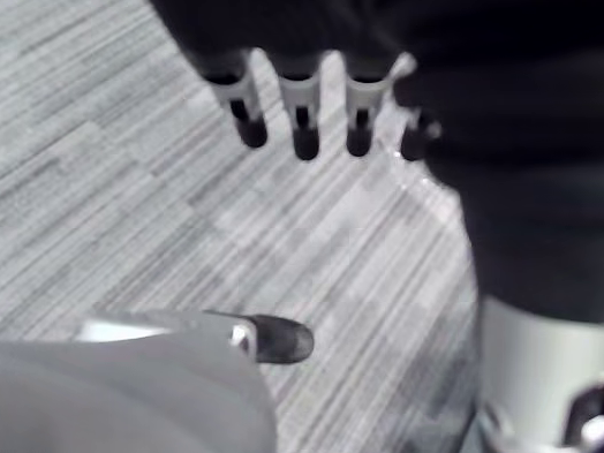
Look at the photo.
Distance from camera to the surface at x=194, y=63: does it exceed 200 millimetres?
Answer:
no
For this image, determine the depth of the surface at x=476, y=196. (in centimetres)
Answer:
I'd say 6.2 centimetres.
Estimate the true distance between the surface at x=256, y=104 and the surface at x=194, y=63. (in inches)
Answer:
Somewhere around 1.6 inches.
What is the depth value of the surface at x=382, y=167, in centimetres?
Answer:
Its depth is about 66.4 centimetres.
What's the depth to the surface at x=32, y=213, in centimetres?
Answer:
49.4 centimetres or so.
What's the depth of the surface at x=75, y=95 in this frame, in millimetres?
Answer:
About 548 millimetres.
